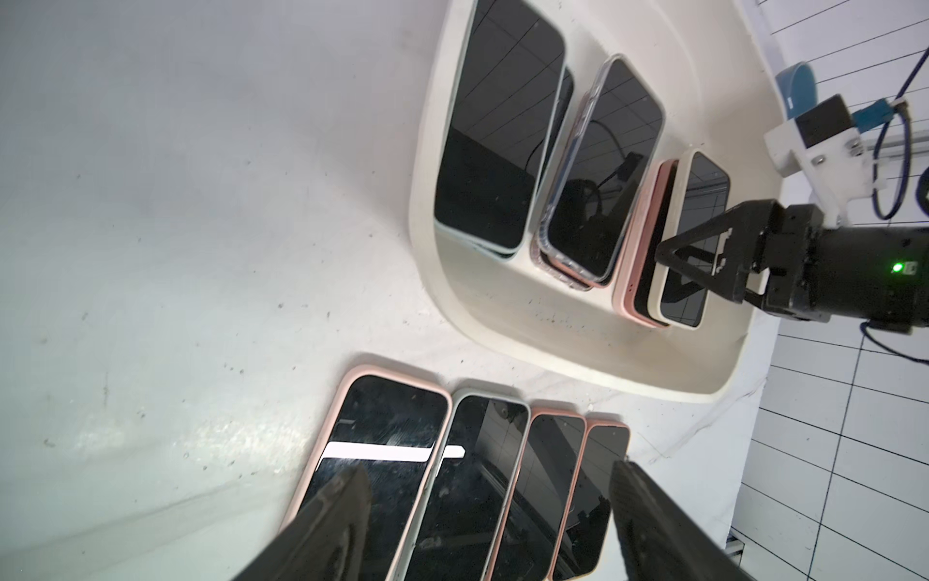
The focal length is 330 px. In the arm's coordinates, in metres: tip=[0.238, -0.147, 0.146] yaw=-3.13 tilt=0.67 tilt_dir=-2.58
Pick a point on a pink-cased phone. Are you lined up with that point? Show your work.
Pink-cased phone: pixel (366, 370)
Where the gripper would land if lowered vertically: (359, 352)
Error right in the image ≈ 0.003 m
Error up in the image ≈ -0.009 m
Image right, in the arm's axes = (cos(yaw), sin(yaw)) = (cos(-3.13), sin(-3.13)) = (-1.000, -0.012)
Image up, in the arm's axes = (-sin(yaw), cos(yaw)) = (0.012, -1.000)
Move = error right * image right + error up * image up = 0.003 * (-1.000, -0.012) + (-0.009) * (0.012, -1.000) = (-0.003, 0.009) m
Goal = tip + move = (0.238, -0.147) + (-0.003, 0.009) = (0.235, -0.138) m
Distance to move = sqrt((-0.003)^2 + 0.009^2) = 0.009 m
Lined up (within 0.02 m)? 0.009 < 0.02, so yes
